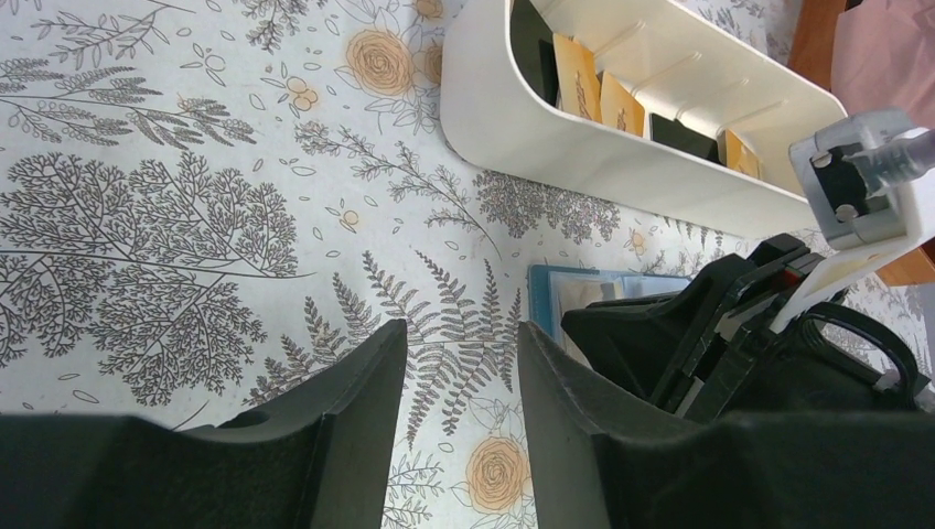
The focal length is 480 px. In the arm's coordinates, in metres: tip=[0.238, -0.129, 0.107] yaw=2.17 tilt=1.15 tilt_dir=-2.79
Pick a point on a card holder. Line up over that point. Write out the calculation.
Card holder: pixel (548, 295)
Going straight down, the gripper lands at: (365, 344)
Gap right in the picture ≈ 0.114 m
Gap up in the picture ≈ 0.034 m
Picture right, in the arm's axes = (cos(yaw), sin(yaw)) = (cos(2.17), sin(2.17)) = (-0.564, 0.826)
Picture up, in the arm's axes = (-sin(yaw), cos(yaw)) = (-0.826, -0.564)
Move = gap right × picture right + gap up × picture up = 0.114 × (-0.564, 0.826) + 0.034 × (-0.826, -0.564) = (-0.092, 0.075) m
Goal = tip + move = (0.238, -0.129) + (-0.092, 0.075) = (0.146, -0.054) m
Length of the move = √((-0.092)² + 0.075²) = 0.119 m
Lined up before the move (within 0.02 m)? 0.119 ≥ 0.02, so no
